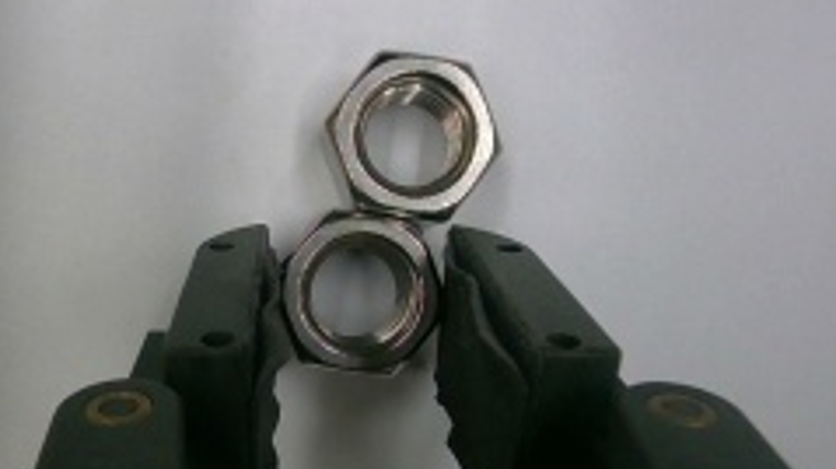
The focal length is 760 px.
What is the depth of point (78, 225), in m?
0.111
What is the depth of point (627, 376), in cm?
11.6
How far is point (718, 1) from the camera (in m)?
0.111
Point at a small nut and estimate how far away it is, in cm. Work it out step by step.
Position in the image: (418, 82)
Edges: (327, 123), (496, 147)
Apparent size = √((496 - 327)² + (147 - 123)²) = 171 px
Actual size ≈ 2.3 cm
Depth = focal length · actual size / apparent size = 760 · 2.3 / 171 = 10.2 cm
